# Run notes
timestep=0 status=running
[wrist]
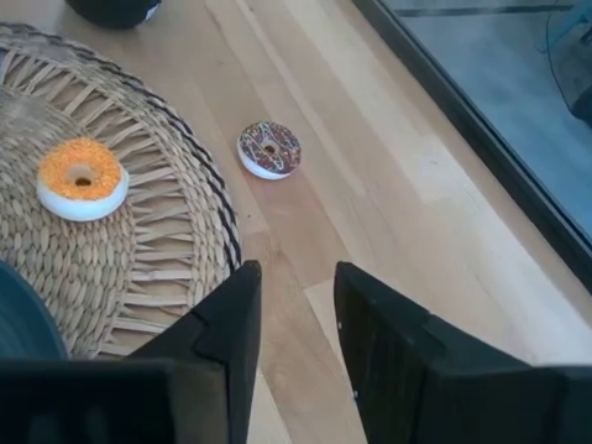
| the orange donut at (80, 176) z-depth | 0.22 m |
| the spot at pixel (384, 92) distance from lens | 0.41 m |
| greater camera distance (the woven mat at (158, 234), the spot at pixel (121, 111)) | the spot at pixel (121, 111) |
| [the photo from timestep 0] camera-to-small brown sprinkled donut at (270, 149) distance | 0.30 m |
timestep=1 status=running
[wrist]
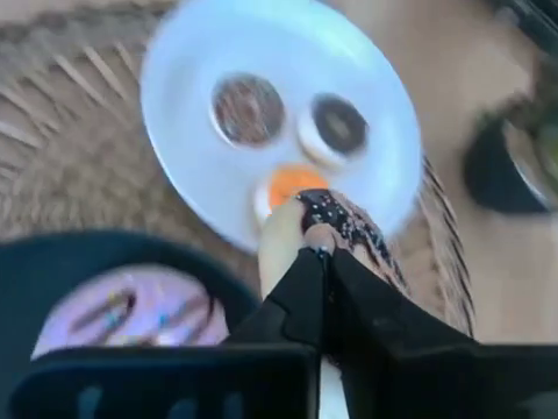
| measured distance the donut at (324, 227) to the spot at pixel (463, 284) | 0.23 m |
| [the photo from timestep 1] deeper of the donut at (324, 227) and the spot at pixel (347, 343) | the donut at (324, 227) |
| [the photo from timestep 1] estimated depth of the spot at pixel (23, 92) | 0.21 m |
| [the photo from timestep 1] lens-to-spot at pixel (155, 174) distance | 0.22 m |
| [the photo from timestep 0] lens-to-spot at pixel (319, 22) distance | 0.44 m |
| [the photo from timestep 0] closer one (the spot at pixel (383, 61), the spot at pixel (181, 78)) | the spot at pixel (181, 78) |
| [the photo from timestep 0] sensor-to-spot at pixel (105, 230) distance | 0.23 m |
